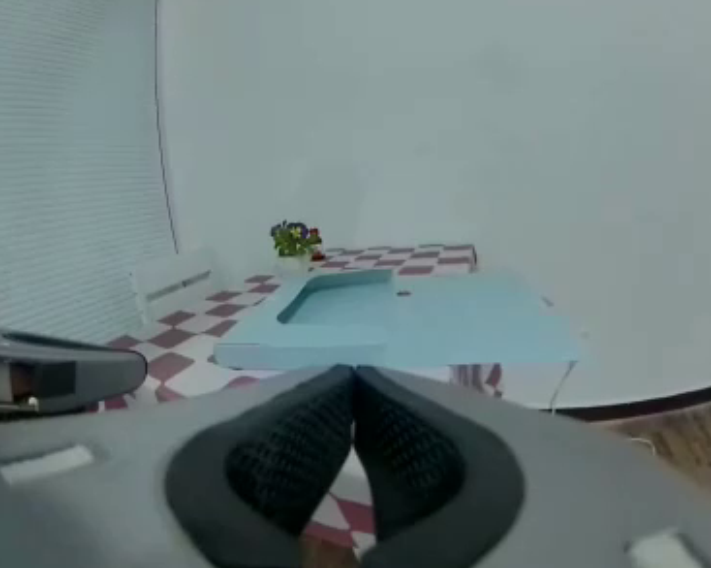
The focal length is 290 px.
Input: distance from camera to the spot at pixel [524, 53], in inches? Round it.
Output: around 24 in
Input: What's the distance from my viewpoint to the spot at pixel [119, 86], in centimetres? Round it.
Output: around 69 cm
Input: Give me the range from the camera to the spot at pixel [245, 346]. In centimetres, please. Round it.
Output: around 37 cm
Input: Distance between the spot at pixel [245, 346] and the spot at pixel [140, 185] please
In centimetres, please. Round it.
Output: around 88 cm
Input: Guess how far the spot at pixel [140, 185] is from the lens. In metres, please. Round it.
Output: around 0.85 m
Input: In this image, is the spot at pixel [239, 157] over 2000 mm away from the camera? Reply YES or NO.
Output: NO
